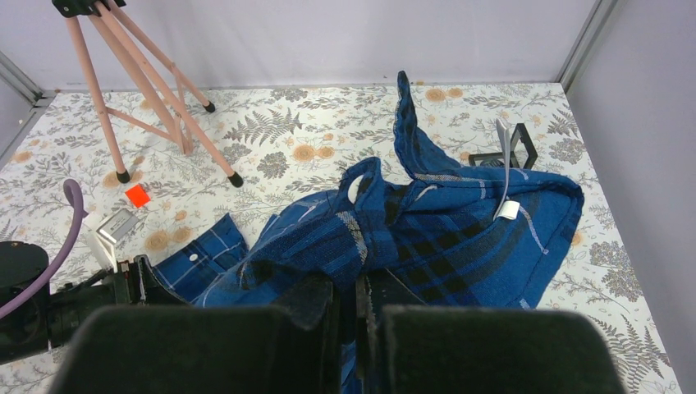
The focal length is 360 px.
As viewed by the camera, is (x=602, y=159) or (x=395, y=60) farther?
(x=395, y=60)

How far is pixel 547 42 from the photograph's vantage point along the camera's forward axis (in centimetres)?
65.7

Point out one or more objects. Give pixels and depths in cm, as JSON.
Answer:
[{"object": "back wall", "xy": [328, 42], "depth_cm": 68.6}]

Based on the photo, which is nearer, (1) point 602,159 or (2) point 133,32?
(2) point 133,32

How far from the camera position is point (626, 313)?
0.47 meters

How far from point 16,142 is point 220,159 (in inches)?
19.98

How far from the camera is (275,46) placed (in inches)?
27.55

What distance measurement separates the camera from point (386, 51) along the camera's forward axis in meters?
0.69

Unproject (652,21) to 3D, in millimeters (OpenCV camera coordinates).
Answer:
(428, -255, 500)

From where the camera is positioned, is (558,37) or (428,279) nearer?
(428,279)

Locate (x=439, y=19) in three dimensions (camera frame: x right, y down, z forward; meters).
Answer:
(0.158, -0.326, 0.633)

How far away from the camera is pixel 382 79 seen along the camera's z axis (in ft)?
2.46

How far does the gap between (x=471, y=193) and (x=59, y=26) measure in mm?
886

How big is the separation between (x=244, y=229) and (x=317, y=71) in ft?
1.23

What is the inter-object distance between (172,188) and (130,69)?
0.21m

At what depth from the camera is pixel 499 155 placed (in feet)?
2.00

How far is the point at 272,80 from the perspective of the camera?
2.523 ft

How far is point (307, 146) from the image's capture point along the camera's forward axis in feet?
2.18
